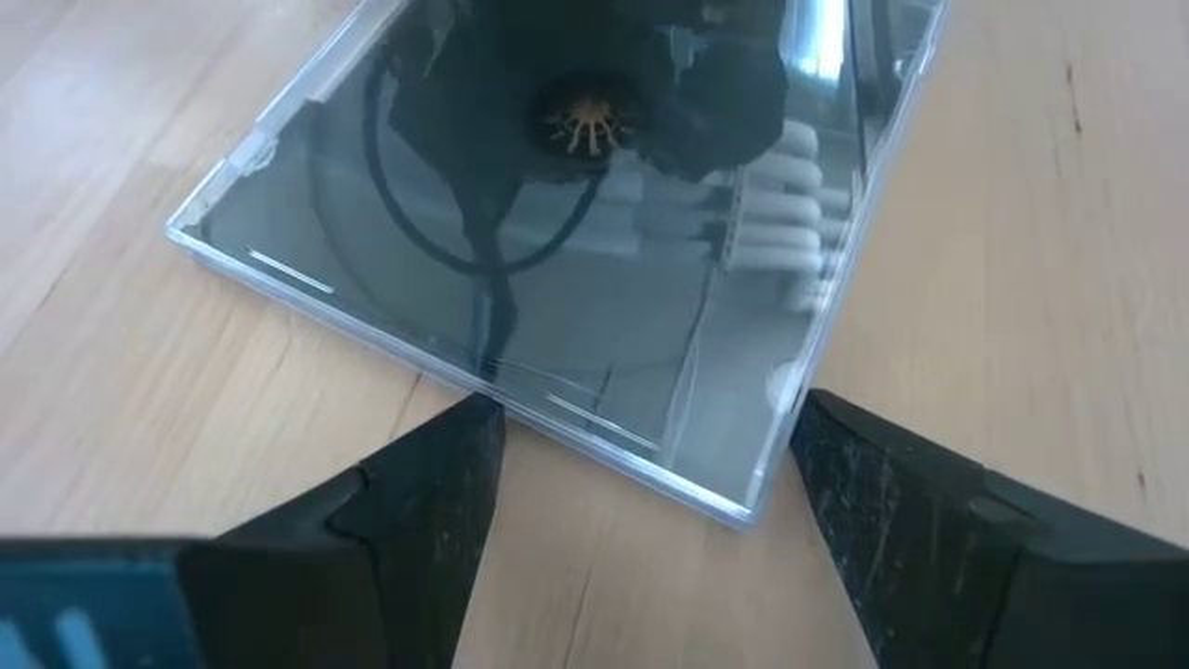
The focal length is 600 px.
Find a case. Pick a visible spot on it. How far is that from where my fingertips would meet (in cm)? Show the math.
Where the fingertips would meet: pixel (648, 433), depth: about 10.9 cm
Case: pixel (547, 186), depth: about 12.8 cm
Forward = object depth - fingertip depth = 12.8 - 10.9 = 1.9 cm
Right of the fingertips: about -2.0 cm
Down from the fingertips: about -4.9 cm
Distance = sqrt(forward^2 + right^2 + down^2) = sqrt(1.9^2 + (-2.0)^2 + (-4.9)^2) = 5.6 cm
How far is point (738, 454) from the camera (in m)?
0.105
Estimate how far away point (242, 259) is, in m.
0.121
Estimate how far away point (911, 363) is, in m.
0.112
